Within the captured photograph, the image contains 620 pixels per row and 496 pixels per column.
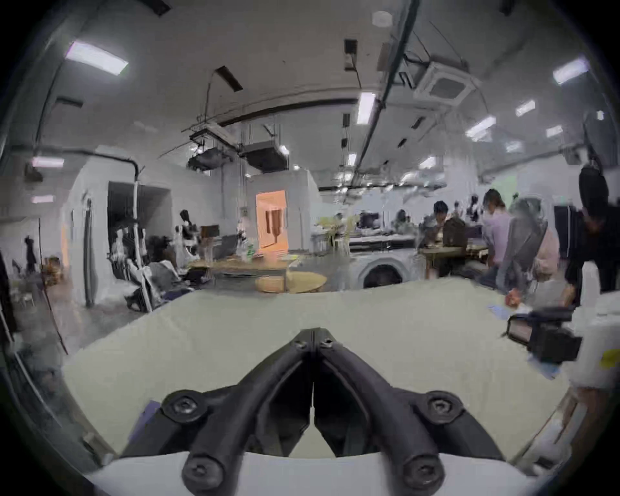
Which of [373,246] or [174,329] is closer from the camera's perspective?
[174,329]

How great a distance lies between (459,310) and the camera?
59.8 cm

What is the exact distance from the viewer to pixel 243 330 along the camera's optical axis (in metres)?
0.661

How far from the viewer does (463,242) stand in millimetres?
1208

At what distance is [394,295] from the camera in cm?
89.2

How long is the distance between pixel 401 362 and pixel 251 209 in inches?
259.10

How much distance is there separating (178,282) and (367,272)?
1.999m

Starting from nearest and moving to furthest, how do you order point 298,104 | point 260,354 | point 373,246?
point 260,354 < point 373,246 < point 298,104

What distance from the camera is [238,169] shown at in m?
5.675

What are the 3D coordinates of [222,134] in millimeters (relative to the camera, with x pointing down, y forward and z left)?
(-2672, 3457, 2048)

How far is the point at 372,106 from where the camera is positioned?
296.6 centimetres

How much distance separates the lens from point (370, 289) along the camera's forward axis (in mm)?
1046

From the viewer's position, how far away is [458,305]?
0.640m

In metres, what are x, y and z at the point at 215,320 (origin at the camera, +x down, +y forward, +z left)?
(0.330, 0.732, 0.436)

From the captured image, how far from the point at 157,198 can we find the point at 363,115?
5.734 metres

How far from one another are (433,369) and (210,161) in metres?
6.433

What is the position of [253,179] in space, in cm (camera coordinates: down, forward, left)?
(-253.4, 619.2, 208.1)

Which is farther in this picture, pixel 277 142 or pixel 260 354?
pixel 277 142

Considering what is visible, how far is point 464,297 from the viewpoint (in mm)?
688

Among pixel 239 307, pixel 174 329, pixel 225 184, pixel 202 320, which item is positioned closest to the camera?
pixel 174 329

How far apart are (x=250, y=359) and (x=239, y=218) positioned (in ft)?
19.595

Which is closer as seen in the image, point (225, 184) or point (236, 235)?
point (236, 235)

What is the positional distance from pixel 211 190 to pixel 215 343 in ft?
19.458
